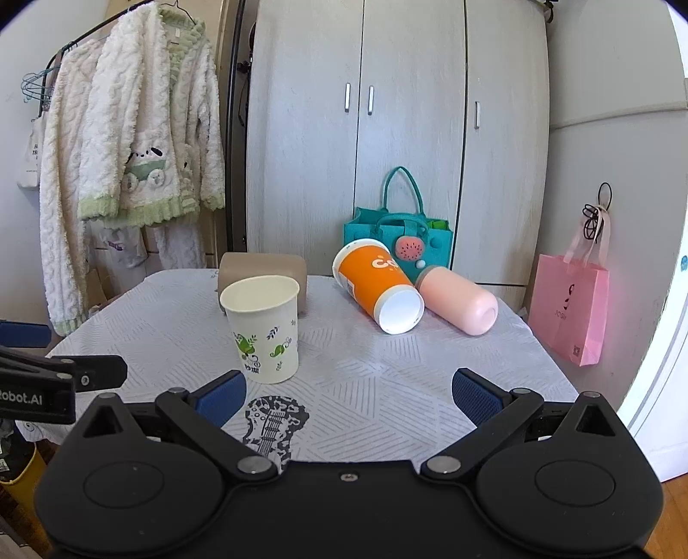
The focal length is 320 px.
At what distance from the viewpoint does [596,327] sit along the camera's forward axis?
0.642m

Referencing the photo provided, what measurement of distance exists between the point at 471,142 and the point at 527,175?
24.8 cm

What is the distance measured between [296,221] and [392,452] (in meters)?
0.898

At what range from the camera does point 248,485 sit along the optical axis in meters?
0.050

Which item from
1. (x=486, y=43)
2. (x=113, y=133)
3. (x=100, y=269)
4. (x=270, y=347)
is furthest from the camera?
(x=100, y=269)

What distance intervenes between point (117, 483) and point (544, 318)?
3.482ft

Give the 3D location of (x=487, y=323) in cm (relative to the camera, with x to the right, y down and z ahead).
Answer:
(17.1, 2.9, 36.5)

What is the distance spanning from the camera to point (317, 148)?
0.919m

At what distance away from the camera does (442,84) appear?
32.88 inches

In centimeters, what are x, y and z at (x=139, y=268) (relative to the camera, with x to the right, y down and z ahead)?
(-91.9, -13.9, 119.7)

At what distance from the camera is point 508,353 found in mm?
345

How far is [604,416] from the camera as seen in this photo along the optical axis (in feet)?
0.205

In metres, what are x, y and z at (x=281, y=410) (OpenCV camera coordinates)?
(-0.054, 0.089, 0.245)

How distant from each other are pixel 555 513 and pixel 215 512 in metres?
0.056

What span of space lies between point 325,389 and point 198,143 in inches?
35.84

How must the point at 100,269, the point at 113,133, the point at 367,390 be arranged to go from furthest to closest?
the point at 100,269, the point at 113,133, the point at 367,390

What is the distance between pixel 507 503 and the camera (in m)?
0.040

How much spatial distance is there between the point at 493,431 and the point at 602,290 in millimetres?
822

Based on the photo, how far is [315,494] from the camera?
4.9 centimetres

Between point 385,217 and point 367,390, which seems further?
point 385,217

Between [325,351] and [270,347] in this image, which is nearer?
[270,347]

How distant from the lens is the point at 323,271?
3.526 feet

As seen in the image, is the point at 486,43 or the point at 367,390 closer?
the point at 367,390
